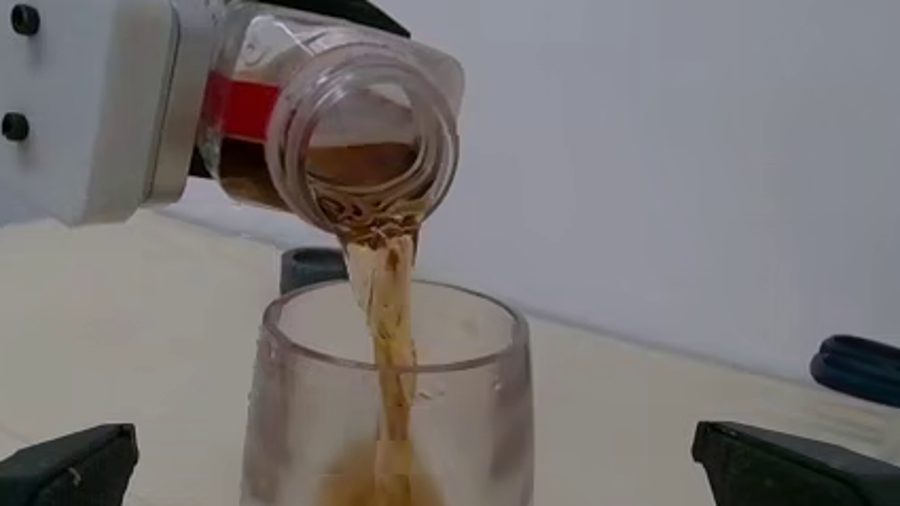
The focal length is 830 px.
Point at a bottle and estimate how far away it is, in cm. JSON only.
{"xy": [327, 113], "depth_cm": 15.1}
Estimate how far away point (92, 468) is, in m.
0.086
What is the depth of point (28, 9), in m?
0.146
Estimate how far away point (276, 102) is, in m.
0.156
